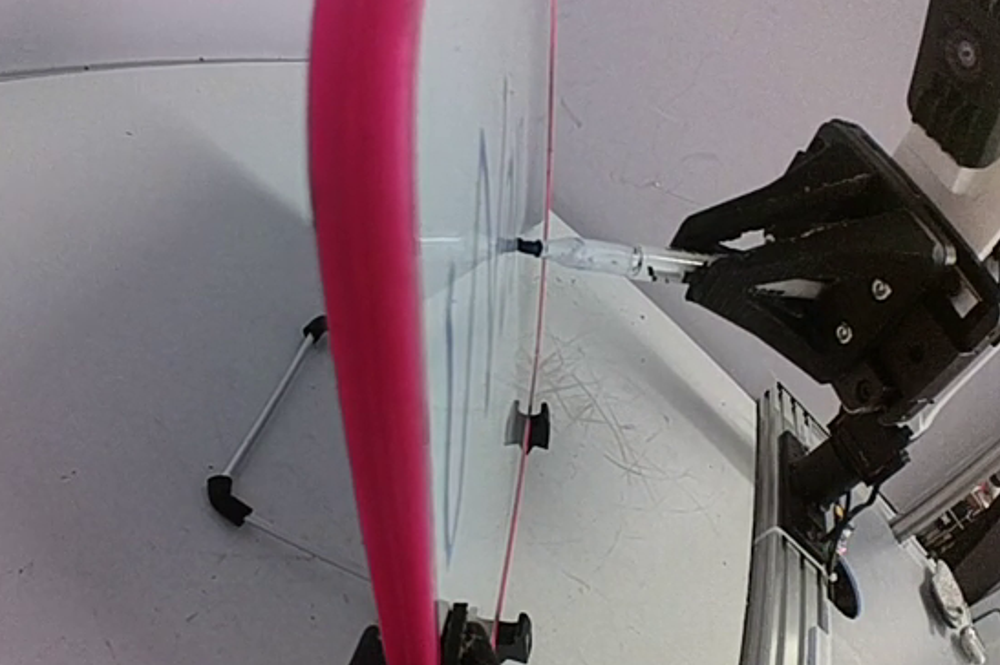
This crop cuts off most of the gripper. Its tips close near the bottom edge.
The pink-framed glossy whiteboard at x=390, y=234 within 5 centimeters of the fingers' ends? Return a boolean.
false
